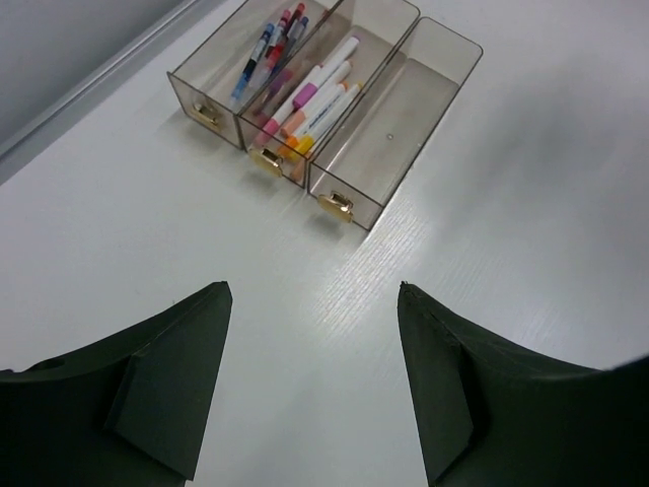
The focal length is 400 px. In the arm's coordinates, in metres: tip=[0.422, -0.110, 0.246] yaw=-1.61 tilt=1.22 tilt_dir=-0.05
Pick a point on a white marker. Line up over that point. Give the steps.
White marker: pixel (346, 51)
Where the gripper would land: (314, 351)
Error right in the image ≈ 0.037 m
Error up in the image ≈ 0.339 m
Image right, in the arm's axes = (cos(yaw), sin(yaw)) = (cos(-1.61), sin(-1.61)) = (-0.039, -0.999)
Image up, in the arm's axes = (-sin(yaw), cos(yaw)) = (0.999, -0.039)
Move = error right × image right + error up × image up = 0.037 × (-0.039, -0.999) + 0.339 × (0.999, -0.039) = (0.337, -0.050) m
New position = tip + move = (0.422, -0.110) + (0.337, -0.050) = (0.759, -0.160) m
Length of the move = √(0.337² + (-0.050)²) = 0.341 m
Lined up before the move (within 0.02 m)? 0.341 ≥ 0.02, so no
